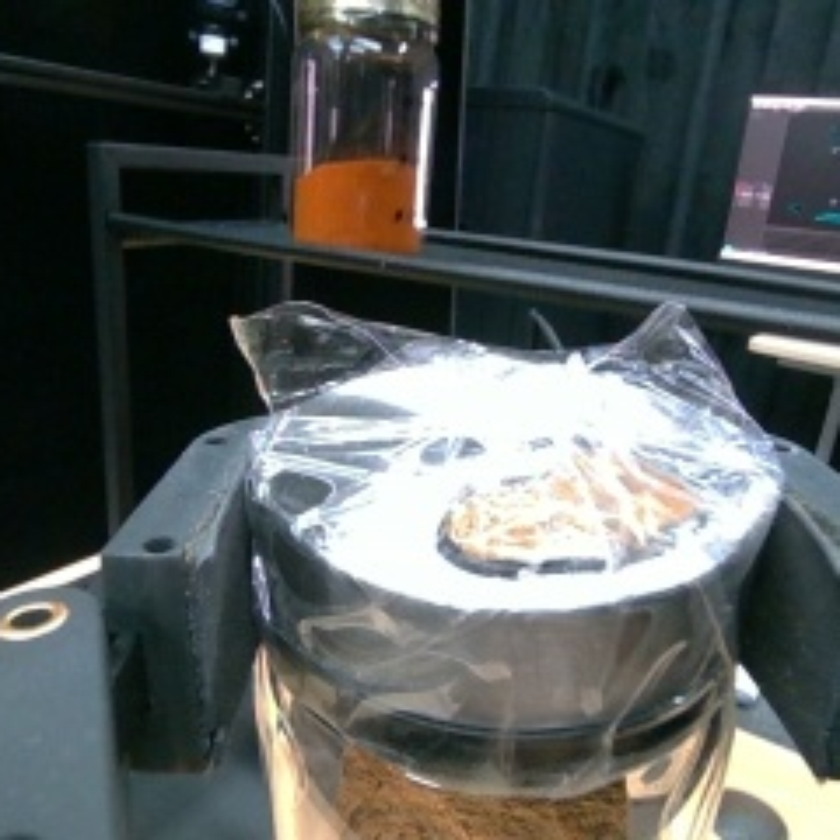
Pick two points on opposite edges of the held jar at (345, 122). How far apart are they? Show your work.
Actual size: about 5.4 cm
Edges: (293, 120), (433, 127)
Apparent size = sqrt((433 - 293)^2 + (127 - 120)^2) = 140 px
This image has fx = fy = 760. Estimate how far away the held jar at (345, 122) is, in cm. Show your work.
Distance from the camera = focal length * actual size / apparent size = 760 * 5.4 / 140 = 29.3 cm
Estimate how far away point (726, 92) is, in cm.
195.0
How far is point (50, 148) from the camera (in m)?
1.221
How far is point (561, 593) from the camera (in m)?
0.067
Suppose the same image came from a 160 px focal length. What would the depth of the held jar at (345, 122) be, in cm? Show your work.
Distance from the camera = focal length * actual size / apparent size = 160 * 5.4 / 140 = 6.2 cm
